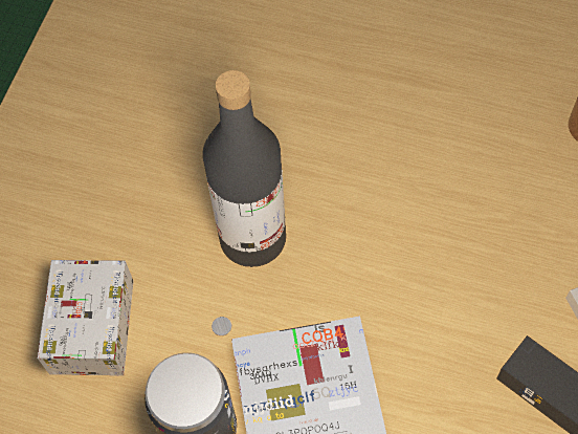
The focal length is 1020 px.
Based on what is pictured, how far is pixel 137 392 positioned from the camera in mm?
1081

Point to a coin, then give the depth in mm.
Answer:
[221, 326], 1110 mm

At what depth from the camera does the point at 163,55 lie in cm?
127.9

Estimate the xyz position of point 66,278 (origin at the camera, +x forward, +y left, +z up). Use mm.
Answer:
(1083, 235, -65)

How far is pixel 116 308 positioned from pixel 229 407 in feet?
0.572

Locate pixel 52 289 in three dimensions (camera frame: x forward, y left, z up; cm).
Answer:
(107.7, 24.8, -7.6)

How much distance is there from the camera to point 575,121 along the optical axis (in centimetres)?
118.7

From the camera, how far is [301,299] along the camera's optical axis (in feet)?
3.688

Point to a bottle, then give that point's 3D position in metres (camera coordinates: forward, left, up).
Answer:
[244, 177], at (0.971, 0.042, 0.037)

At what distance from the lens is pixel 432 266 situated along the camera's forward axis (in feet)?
3.732

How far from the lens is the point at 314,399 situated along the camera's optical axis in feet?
3.430

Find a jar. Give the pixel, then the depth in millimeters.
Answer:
(191, 408), 937 millimeters

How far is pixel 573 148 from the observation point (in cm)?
120.2

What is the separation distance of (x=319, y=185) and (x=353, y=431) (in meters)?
0.300

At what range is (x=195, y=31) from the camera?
1294 millimetres

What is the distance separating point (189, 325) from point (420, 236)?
27.7 centimetres

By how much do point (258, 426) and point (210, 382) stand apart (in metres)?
0.112
